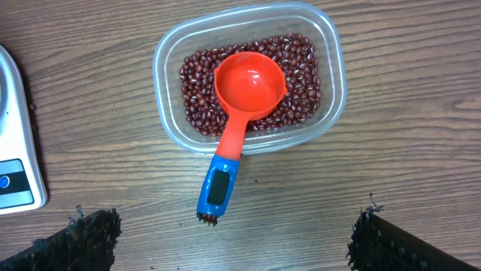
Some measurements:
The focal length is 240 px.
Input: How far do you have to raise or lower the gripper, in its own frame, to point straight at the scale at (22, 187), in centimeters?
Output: down 10.1 centimeters
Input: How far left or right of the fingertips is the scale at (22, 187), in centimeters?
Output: left 25.0 centimeters
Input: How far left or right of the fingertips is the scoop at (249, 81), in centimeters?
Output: right 1.0 centimeters
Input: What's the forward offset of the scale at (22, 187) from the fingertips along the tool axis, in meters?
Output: roughly 0.155 meters
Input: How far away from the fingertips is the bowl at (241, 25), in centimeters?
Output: roughly 17.4 centimeters
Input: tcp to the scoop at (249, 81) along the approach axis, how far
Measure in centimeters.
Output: roughly 16.9 centimeters
